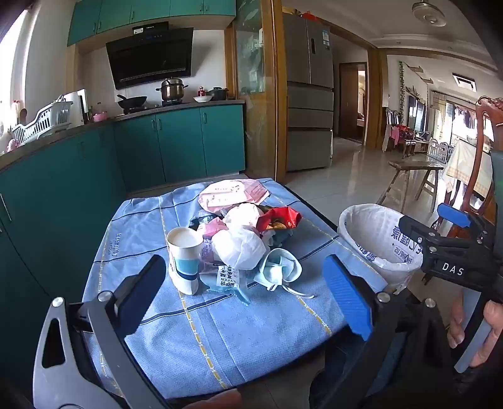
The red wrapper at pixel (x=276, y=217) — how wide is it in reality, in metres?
0.037
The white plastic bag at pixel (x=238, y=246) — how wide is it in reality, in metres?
0.073
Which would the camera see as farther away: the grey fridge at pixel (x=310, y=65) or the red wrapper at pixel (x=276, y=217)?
grey fridge
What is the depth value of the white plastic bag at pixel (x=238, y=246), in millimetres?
261
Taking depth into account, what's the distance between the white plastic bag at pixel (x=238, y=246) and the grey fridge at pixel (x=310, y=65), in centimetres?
210.2
